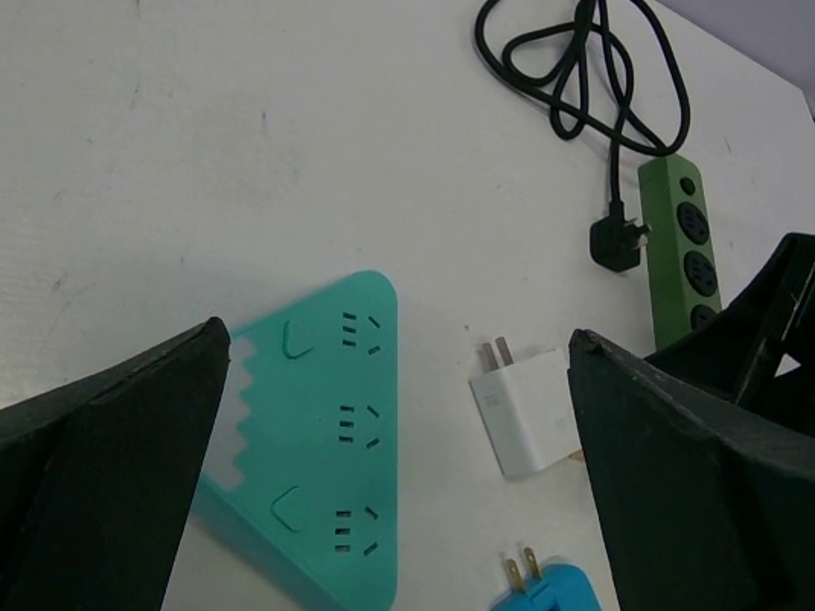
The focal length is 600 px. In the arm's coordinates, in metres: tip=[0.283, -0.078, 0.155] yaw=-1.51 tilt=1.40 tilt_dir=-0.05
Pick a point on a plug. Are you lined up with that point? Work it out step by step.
Plug: at (620, 241)
Spot straight below the gripper: (264, 419)
Offset right in the image ≈ 0.243 m
Offset up in the image ≈ 0.163 m
Image right, in the arm's axes = (cos(yaw), sin(yaw)) = (cos(-1.51), sin(-1.51)) = (0.061, -0.998)
Image up, in the arm's axes = (-sin(yaw), cos(yaw)) = (0.998, 0.061)
Move = offset right × image right + offset up × image up = 0.243 × (0.061, -0.998) + 0.163 × (0.998, 0.061) = (0.177, -0.233) m
Goal = tip + move = (0.283, -0.078) + (0.177, -0.233) = (0.460, -0.311) m
Length of the move = √(0.177² + (-0.233)²) = 0.293 m
Lined up (within 0.02 m)? 0.293 ≥ 0.02, so no
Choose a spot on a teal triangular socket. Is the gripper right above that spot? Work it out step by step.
Teal triangular socket: at (297, 486)
Spot straight below the gripper: (264, 419)
Offset right in the image ≈ 0.018 m
Offset up in the image ≈ -0.022 m
Image right, in the arm's axes = (cos(yaw), sin(yaw)) = (cos(-1.51), sin(-1.51)) = (0.061, -0.998)
Image up, in the arm's axes = (-sin(yaw), cos(yaw)) = (0.998, 0.061)
Move = offset right × image right + offset up × image up = 0.018 × (0.061, -0.998) + (-0.022) × (0.998, 0.061) = (-0.021, -0.019) m
Goal = tip + move = (0.283, -0.078) + (-0.021, -0.019) = (0.262, -0.097) m
Length of the move = √((-0.021)² + (-0.019)²) = 0.028 m
Lined up (within 0.02 m)? 0.028 ≥ 0.02, so no
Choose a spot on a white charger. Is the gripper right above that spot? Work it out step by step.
White charger: at (524, 406)
Spot straight below the gripper: (264, 419)
Offset right in the image ≈ 0.140 m
Offset up in the image ≈ 0.029 m
Image right, in the arm's axes = (cos(yaw), sin(yaw)) = (cos(-1.51), sin(-1.51)) = (0.061, -0.998)
Image up, in the arm's axes = (-sin(yaw), cos(yaw)) = (0.998, 0.061)
Move = offset right × image right + offset up × image up = 0.140 × (0.061, -0.998) + 0.029 × (0.998, 0.061) = (0.037, -0.138) m
Goal = tip + move = (0.283, -0.078) + (0.037, -0.138) = (0.320, -0.216) m
Length of the move = √(0.037² + (-0.138)²) = 0.143 m
Lined up (within 0.02 m)? 0.143 ≥ 0.02, so no
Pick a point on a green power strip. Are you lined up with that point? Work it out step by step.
Green power strip: at (684, 284)
Spot straight below the gripper: (264, 419)
Offset right in the image ≈ 0.299 m
Offset up in the image ≈ 0.141 m
Image right, in the arm's axes = (cos(yaw), sin(yaw)) = (cos(-1.51), sin(-1.51)) = (0.061, -0.998)
Image up, in the arm's axes = (-sin(yaw), cos(yaw)) = (0.998, 0.061)
Move = offset right × image right + offset up × image up = 0.299 × (0.061, -0.998) + 0.141 × (0.998, 0.061) = (0.159, -0.290) m
Goal = tip + move = (0.283, -0.078) + (0.159, -0.290) = (0.442, -0.368) m
Length of the move = √(0.159² + (-0.290)²) = 0.331 m
Lined up (within 0.02 m)? 0.331 ≥ 0.02, so no
